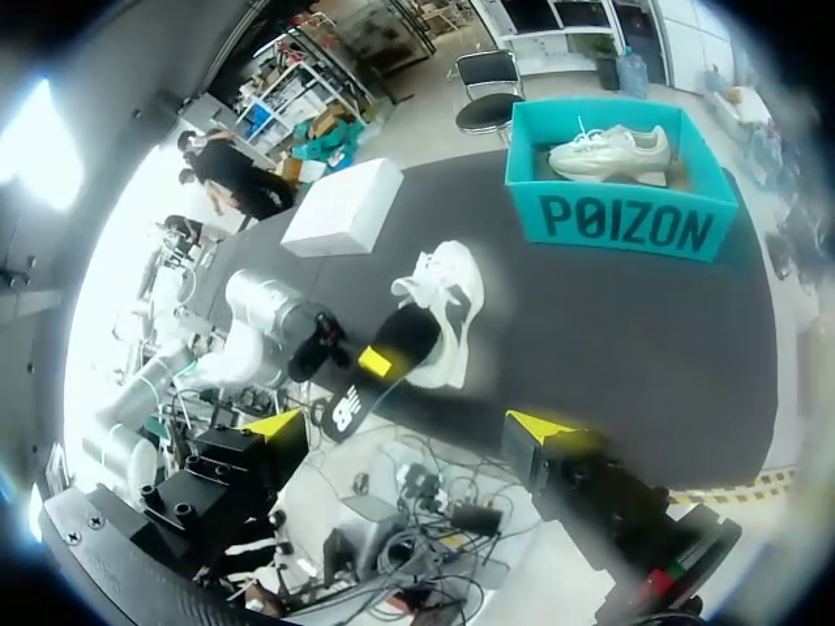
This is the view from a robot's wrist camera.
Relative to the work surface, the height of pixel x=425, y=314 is 121 mm.
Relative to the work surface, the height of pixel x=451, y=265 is 65 mm.
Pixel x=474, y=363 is 0 mm above the work surface.
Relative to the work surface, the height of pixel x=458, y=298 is 59 mm.
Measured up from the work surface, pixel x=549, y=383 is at 0 mm.
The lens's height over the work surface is 454 mm.
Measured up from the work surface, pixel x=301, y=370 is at 212 mm.
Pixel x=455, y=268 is 63 mm above the work surface.
